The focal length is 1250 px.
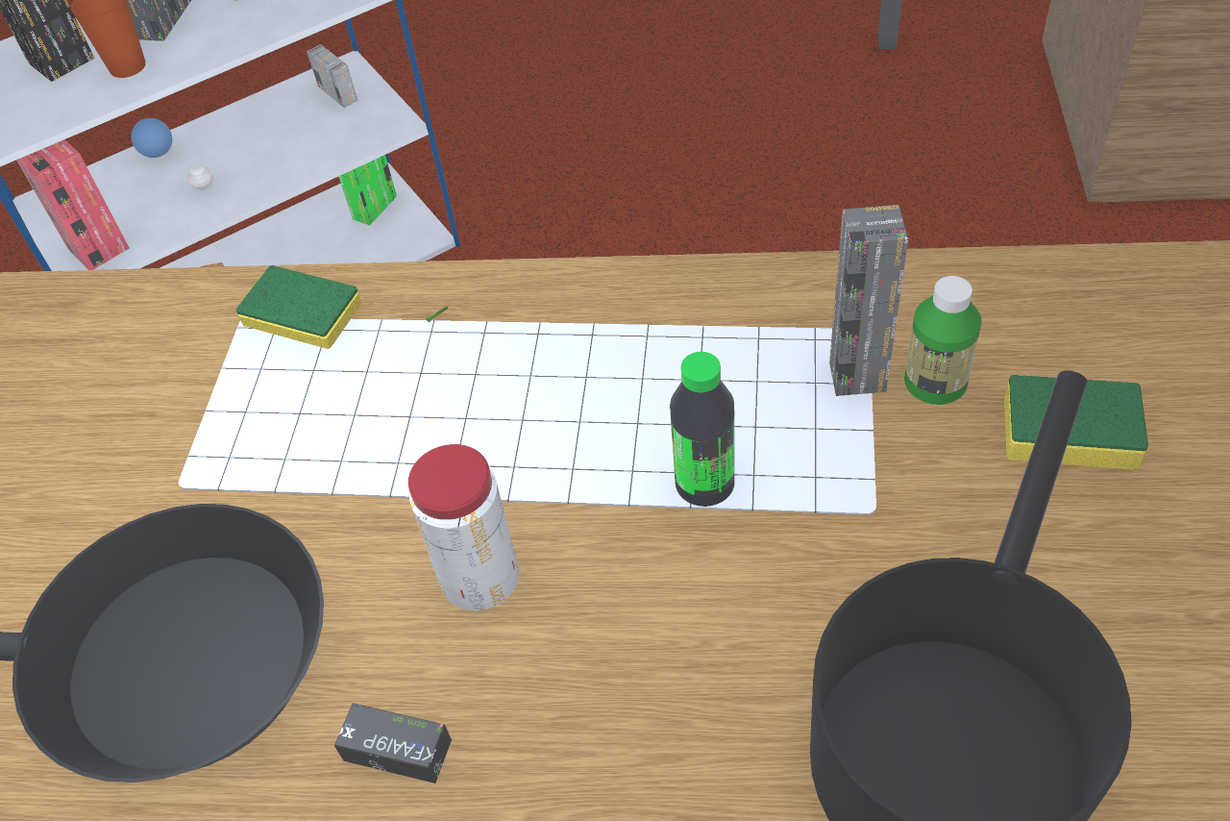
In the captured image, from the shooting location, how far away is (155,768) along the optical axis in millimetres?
936

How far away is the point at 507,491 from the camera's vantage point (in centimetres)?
107.3

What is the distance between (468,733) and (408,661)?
81 mm

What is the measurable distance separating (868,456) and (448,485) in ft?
1.232

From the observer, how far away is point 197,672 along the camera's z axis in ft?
3.230

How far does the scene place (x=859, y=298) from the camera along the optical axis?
1012 mm

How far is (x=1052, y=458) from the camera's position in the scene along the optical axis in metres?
0.896

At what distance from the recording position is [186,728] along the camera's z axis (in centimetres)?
95.5

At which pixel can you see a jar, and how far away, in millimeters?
(463, 526), 905 millimeters

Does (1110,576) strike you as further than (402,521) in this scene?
No

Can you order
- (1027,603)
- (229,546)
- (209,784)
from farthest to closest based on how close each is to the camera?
(229,546)
(209,784)
(1027,603)

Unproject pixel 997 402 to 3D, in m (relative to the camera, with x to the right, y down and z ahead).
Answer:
(0.337, -0.007, 1.095)

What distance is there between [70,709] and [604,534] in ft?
1.446

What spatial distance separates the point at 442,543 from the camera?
36.33 inches

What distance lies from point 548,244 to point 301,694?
145.0cm

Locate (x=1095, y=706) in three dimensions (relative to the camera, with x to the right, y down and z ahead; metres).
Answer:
(0.328, 0.202, 0.850)

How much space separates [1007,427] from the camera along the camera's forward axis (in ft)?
3.486

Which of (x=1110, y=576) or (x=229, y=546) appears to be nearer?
(x=1110, y=576)
